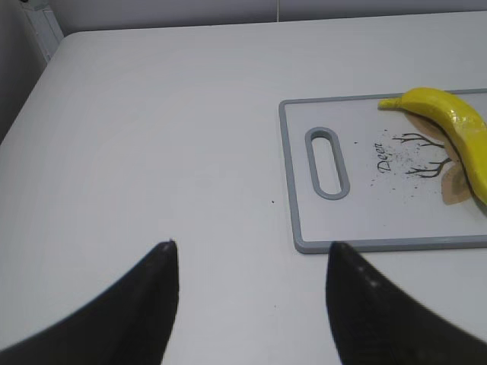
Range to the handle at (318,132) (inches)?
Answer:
about 18.3 inches
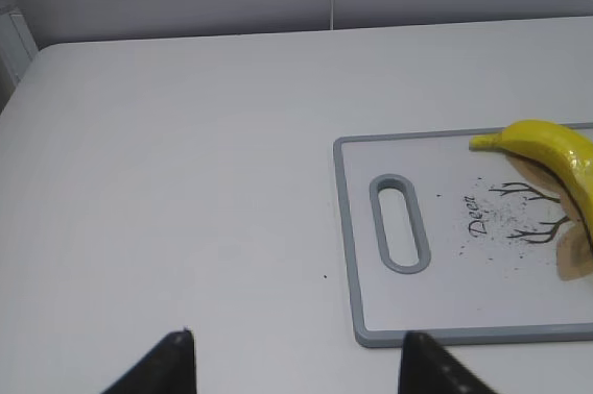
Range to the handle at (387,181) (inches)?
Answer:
about 18.3 inches
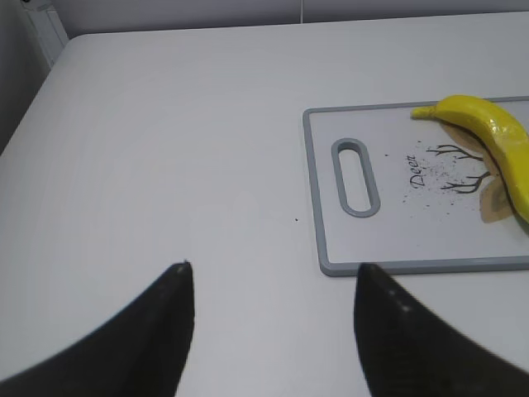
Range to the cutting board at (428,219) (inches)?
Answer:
about 15.4 inches
